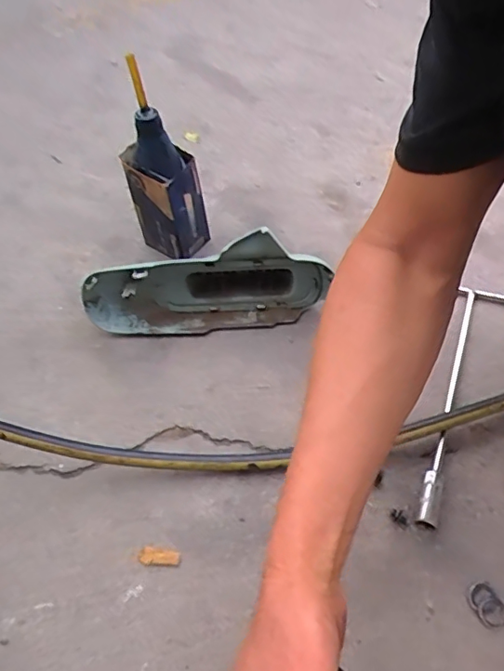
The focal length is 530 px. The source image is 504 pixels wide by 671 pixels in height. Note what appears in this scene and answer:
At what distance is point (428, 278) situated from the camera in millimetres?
362

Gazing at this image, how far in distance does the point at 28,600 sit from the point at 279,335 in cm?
35.8

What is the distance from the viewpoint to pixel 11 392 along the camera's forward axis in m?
0.58

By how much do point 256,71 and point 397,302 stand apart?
81.0cm

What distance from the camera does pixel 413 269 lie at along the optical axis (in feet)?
1.18

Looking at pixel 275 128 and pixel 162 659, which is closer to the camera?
pixel 162 659

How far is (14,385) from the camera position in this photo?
590 millimetres

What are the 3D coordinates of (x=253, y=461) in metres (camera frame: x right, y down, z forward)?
(0.001, 0.120, 0.504)

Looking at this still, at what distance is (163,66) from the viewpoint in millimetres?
1039

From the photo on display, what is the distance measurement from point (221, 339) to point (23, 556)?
0.29 meters

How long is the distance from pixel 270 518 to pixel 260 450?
2.66 inches

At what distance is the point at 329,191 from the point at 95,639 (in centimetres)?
62.2

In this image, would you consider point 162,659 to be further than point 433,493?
No

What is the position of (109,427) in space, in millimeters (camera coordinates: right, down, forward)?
(-149, 96, 549)

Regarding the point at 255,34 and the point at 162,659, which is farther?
the point at 255,34

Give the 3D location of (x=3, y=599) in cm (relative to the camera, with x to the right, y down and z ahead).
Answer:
(-21.4, 22.8, 45.5)

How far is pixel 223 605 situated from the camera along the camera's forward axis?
0.44 m

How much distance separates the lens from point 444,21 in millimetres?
279

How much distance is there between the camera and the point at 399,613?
0.43m

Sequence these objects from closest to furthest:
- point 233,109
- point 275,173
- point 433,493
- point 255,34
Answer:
point 433,493
point 275,173
point 233,109
point 255,34

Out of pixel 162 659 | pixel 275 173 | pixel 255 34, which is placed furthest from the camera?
pixel 255 34

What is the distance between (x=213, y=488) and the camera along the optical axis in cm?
50.8

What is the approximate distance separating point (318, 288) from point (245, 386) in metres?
0.15
